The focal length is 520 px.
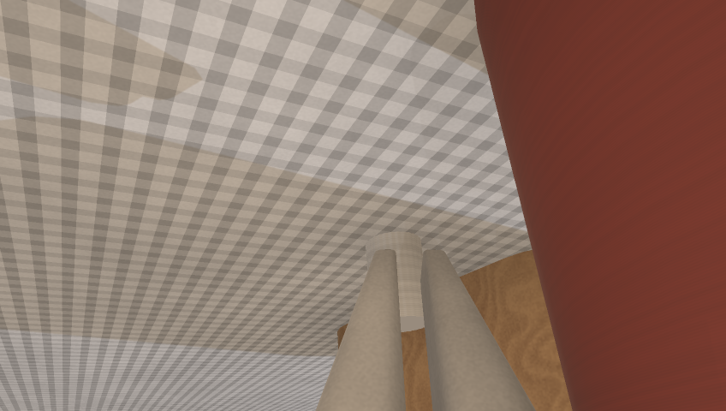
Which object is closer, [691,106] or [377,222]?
[691,106]

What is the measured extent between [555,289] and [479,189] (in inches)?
3.57

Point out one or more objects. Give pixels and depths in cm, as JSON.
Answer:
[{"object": "cap", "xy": [406, 273], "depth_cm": 16.6}]

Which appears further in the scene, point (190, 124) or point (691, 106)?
point (190, 124)

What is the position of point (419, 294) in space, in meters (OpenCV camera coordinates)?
(0.018, 0.028, 0.164)

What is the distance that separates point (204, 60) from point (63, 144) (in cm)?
4.4

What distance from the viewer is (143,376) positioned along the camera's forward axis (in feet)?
1.12

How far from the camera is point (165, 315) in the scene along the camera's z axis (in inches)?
9.13

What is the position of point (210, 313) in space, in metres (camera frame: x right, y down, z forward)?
(-0.069, 0.049, 0.235)

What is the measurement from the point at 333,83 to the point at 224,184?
0.05 metres

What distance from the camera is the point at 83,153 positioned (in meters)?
0.12

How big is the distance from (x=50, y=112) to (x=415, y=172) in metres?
0.09

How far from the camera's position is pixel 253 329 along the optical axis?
262 mm

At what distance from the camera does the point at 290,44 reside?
0.316 ft

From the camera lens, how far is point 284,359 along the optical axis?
0.33 meters

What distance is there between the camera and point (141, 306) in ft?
0.72

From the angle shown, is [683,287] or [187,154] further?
[187,154]

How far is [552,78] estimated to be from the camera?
0.06m
